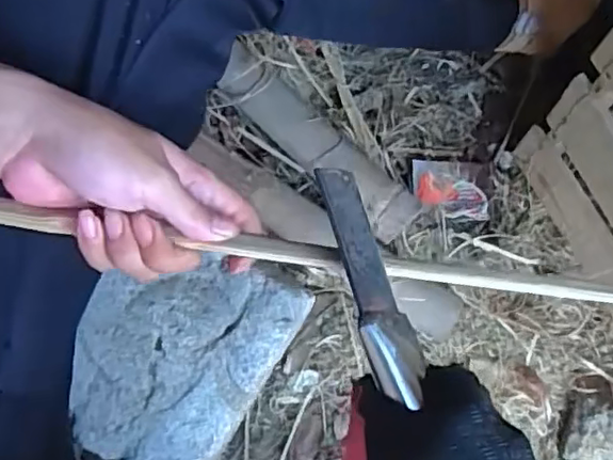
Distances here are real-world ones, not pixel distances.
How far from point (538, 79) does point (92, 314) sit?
1.646 ft

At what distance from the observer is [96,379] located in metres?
0.552

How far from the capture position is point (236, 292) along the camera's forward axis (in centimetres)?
54.1

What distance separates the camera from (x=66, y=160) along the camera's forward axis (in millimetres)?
330

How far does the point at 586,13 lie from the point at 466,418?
18.50 inches

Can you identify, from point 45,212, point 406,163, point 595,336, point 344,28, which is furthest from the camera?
point 406,163

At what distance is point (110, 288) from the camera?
549 mm

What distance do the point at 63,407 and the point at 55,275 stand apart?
0.268ft

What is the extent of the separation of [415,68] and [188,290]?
0.367m

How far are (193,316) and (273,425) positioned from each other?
15.9 cm

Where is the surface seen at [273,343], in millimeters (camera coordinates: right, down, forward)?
(-25, 91, 535)

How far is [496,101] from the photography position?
0.691 meters

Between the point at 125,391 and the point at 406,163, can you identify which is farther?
the point at 406,163

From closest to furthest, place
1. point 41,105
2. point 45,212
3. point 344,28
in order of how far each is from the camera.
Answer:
point 41,105 → point 45,212 → point 344,28

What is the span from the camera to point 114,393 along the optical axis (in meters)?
0.551

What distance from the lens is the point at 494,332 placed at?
61.9 cm

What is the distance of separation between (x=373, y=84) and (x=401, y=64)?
4.1 centimetres

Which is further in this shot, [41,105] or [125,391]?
[125,391]

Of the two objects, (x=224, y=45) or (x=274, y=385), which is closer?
(x=224, y=45)

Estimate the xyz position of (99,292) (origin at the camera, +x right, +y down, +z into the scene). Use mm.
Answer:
(-168, 50, 550)

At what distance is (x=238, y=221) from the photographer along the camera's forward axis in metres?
0.382

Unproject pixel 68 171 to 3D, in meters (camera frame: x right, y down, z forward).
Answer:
(-0.118, -0.030, 0.332)

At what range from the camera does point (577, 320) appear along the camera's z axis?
614 mm
